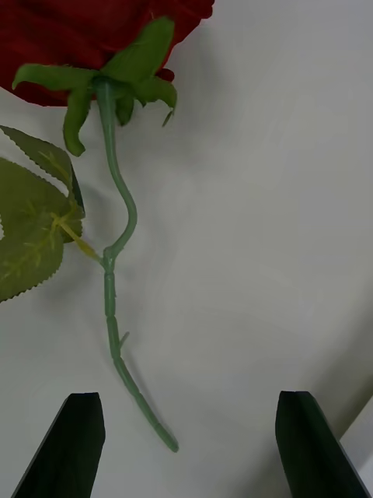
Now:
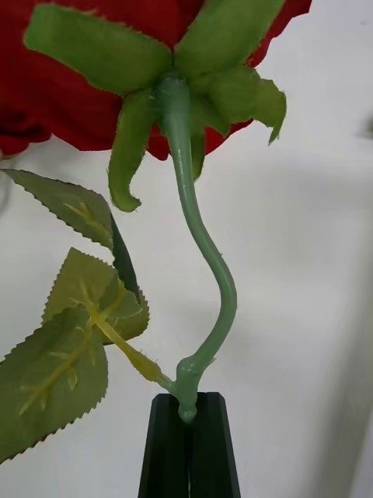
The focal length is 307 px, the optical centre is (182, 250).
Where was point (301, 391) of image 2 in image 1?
[276, 382]
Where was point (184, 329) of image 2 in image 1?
[168, 291]
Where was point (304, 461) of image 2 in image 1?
[255, 447]
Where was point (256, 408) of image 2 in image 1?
[224, 390]
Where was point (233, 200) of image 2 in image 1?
[275, 149]
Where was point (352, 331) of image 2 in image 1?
[350, 332]
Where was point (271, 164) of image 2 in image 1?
[334, 118]
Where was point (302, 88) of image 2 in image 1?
out of view
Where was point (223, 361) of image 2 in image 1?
[203, 336]
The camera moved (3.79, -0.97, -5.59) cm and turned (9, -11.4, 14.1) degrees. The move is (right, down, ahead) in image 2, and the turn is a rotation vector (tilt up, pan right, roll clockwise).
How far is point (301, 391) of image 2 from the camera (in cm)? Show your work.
Match in image 1: (276, 382)
Lens distortion: small
Without the rotation = (276, 382) rotated by (-9, 11.4, -14.1) degrees = (403, 420)
Disparity in x = 403 - 301 = 102 px
Pixels from centre = 403 - 182 = 221 px
Depth = (focal length * move right - pixels from centre * move ahead) / disparity = (307 * 3.79 - 221 * (-5.59)) / 102 = (1163.53 - (-1235.39)) / 102 = 2398.92 / 102 = 23.5 cm
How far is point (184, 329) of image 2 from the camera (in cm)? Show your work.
Match in image 1: (168, 291)
Lens distortion: small
Without the rotation = (168, 291) rotated by (-9, 11.4, -14.1) degrees = (247, 337)
Disparity in x = 247 - 184 = 63 px
Pixels from centre = 247 - 182 = 65 px
Depth = (focal length * move right - pixels from centre * move ahead) / disparity = (307 * 3.79 - 65 * (-5.59)) / 63 = (1163.53 - (-363.35)) / 63 = 1526.88 / 63 = 24.2 cm
